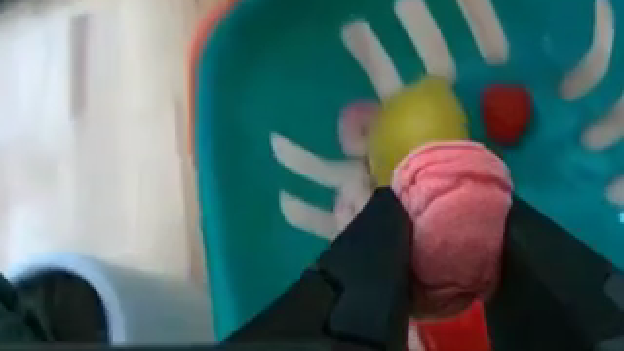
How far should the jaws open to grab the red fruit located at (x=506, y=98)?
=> Around 2.1 cm
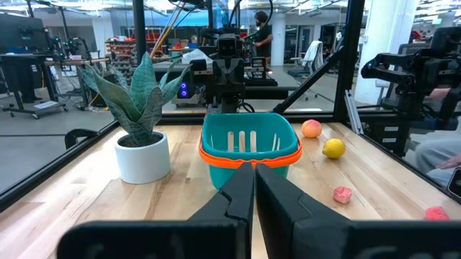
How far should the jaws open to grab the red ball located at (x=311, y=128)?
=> Around 5.2 cm
